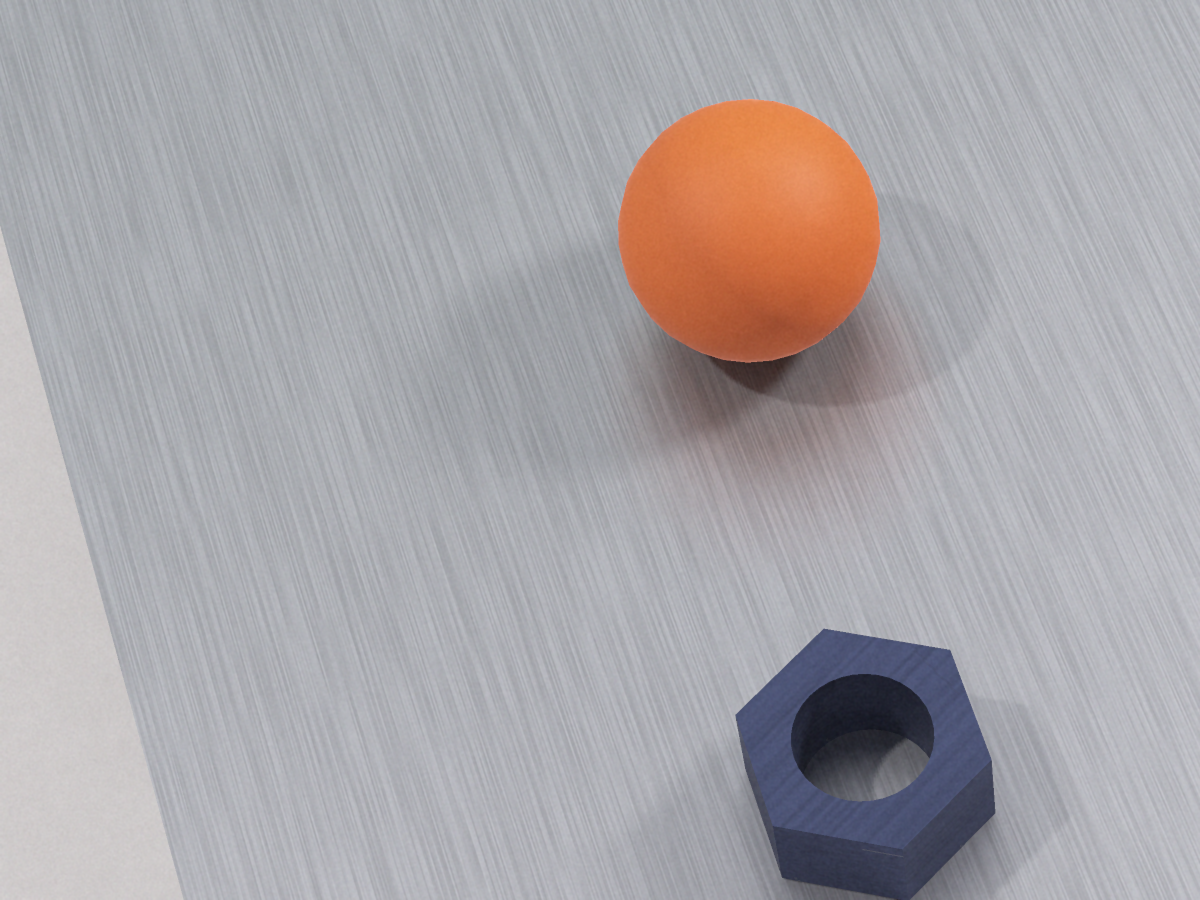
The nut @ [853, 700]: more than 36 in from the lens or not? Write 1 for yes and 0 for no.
0
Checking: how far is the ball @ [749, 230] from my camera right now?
~23.1 in.
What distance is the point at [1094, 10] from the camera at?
~25.4 in.
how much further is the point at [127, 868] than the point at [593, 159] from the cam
~7.1 in.
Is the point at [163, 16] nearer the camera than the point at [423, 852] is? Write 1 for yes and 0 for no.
0
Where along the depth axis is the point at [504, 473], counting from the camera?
~24.1 in.
